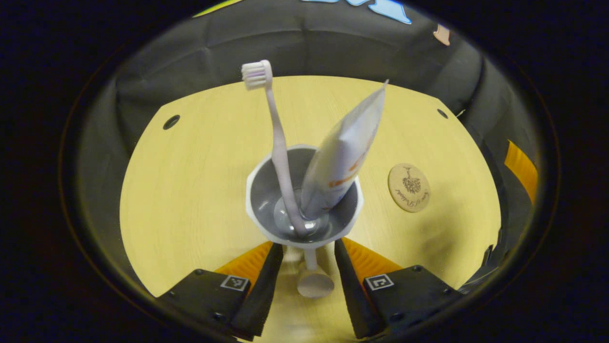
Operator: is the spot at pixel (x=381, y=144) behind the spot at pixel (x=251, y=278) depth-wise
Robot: yes
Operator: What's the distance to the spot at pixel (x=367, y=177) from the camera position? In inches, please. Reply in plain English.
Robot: 9.0 in or so.
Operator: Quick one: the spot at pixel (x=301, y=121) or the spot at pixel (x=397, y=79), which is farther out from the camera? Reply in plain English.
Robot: Probably the spot at pixel (x=397, y=79).
